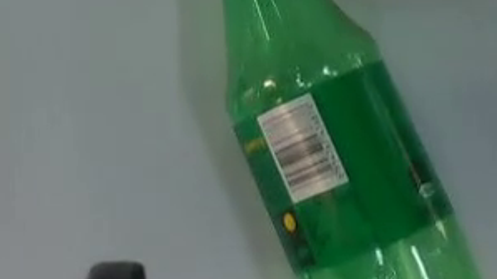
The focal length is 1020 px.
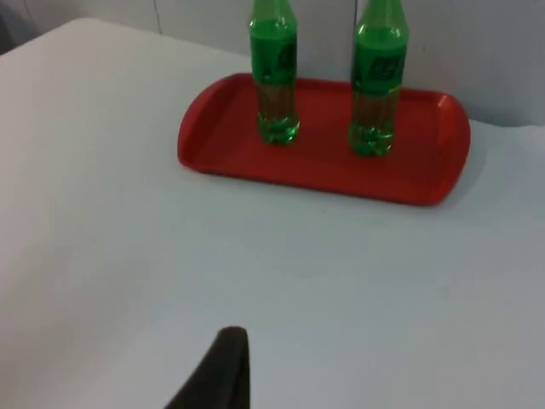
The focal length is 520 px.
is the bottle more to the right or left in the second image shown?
right
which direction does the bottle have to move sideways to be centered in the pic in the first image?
left
